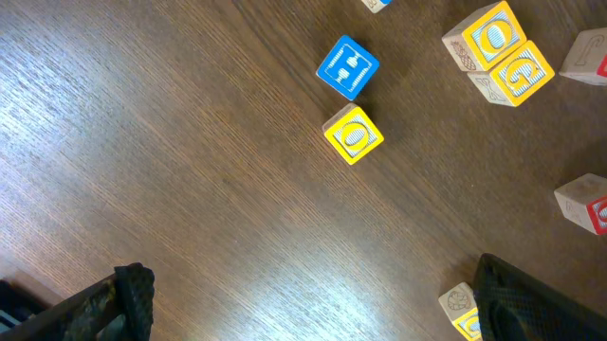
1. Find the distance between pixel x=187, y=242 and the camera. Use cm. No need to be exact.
27 cm.
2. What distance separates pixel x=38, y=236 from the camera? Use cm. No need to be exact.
27 cm.
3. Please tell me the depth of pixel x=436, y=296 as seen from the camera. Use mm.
284 mm.
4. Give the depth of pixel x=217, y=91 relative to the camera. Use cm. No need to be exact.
23 cm.
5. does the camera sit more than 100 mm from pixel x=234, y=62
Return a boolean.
True
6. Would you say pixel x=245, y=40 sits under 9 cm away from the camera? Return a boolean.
False
